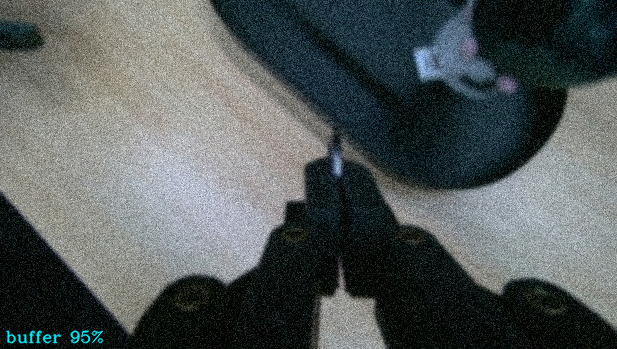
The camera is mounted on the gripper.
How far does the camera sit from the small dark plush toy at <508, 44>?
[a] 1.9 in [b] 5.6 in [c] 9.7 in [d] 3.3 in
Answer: [b] 5.6 in
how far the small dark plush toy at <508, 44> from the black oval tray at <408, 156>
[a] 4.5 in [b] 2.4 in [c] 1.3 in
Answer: [a] 4.5 in
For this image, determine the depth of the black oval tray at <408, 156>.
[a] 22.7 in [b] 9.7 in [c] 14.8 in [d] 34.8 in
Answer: [b] 9.7 in
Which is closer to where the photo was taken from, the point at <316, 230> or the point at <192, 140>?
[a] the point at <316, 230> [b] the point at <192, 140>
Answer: [a] the point at <316, 230>
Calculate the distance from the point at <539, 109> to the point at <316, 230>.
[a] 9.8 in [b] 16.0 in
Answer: [a] 9.8 in
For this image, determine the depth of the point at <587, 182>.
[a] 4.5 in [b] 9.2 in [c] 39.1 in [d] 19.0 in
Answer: [b] 9.2 in
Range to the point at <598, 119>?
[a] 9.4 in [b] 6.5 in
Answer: [a] 9.4 in
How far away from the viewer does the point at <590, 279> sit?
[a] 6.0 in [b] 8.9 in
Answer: [b] 8.9 in
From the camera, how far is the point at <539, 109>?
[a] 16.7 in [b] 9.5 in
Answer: [b] 9.5 in
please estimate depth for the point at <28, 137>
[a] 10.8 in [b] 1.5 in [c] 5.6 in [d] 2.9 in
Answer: [a] 10.8 in
